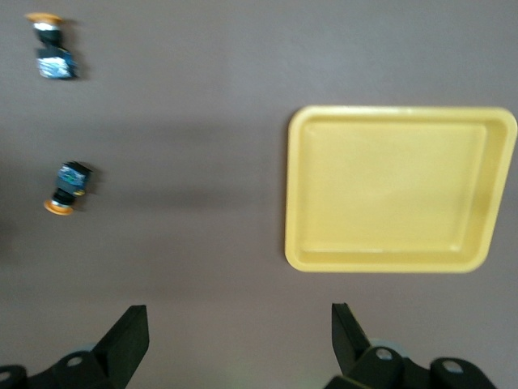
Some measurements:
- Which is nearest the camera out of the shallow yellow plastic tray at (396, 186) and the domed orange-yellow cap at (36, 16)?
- The domed orange-yellow cap.
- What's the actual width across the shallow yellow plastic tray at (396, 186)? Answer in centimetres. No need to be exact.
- 33 centimetres.
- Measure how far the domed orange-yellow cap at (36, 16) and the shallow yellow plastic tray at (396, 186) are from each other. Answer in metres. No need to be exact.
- 0.56 metres.
